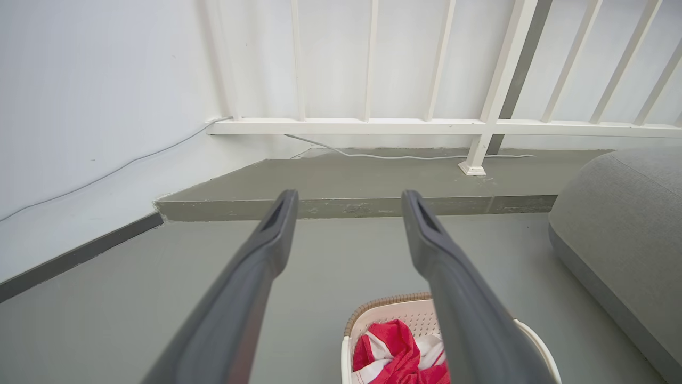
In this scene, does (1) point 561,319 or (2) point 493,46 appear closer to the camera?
(1) point 561,319

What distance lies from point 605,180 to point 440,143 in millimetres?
603

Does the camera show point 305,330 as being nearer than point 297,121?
Yes

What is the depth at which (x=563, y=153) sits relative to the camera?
3.457ft

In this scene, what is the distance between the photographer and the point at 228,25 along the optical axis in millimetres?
675

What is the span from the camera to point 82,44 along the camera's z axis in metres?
0.49

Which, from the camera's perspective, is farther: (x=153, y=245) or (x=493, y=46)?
(x=493, y=46)

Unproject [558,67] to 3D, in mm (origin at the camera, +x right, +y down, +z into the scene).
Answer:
(791, -416, 904)

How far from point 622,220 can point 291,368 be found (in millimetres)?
682

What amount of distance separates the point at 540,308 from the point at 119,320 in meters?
0.92

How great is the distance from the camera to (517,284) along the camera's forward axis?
0.61 m

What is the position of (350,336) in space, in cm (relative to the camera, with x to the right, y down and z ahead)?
(1.6, 23.2, 38.6)

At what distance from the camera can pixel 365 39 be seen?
876mm

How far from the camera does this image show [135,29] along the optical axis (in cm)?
54.6

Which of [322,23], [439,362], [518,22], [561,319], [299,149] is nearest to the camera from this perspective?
[439,362]

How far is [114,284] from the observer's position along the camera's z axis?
1.961ft

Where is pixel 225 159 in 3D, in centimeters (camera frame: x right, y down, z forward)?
(-37.6, -7.6, 85.2)

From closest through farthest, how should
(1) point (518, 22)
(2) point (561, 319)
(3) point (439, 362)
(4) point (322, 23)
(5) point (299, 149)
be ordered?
(3) point (439, 362) < (2) point (561, 319) < (1) point (518, 22) < (4) point (322, 23) < (5) point (299, 149)

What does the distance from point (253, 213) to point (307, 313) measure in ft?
1.14

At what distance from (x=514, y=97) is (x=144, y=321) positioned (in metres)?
1.30

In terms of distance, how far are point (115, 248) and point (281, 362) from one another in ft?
1.88

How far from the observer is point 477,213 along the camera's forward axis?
0.82m

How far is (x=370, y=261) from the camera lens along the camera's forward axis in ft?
2.20
